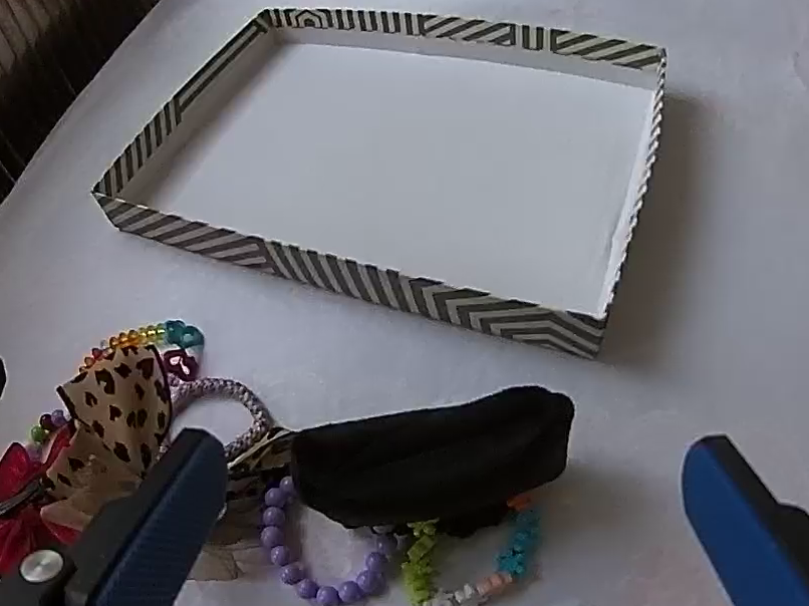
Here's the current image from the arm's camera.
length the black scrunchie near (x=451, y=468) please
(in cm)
About 9.7 cm.
